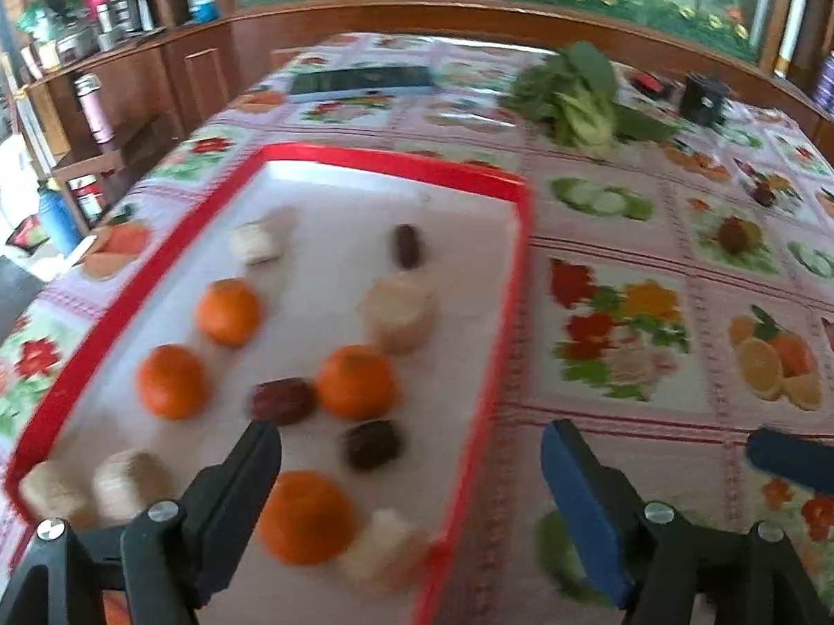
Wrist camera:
- How wide should I open the fingers to get around the dark brown wrinkled date at (282, 402)?
- 2.0 cm
- Planning a pinch grasp on the dark brown date-like fruit at (374, 442): how wide is it?
A. 3.7 cm B. 2.4 cm
- B
- depth from camera for the dark brown wrinkled date at (282, 402)
A. 4.7 cm B. 2.5 cm C. 9.0 cm D. 17.1 cm
- D
- Tell me how far into the scene the dark brown date-like fruit at (374, 442) sits, measured from the camera.
A. 8.3 cm B. 16.3 cm
- B
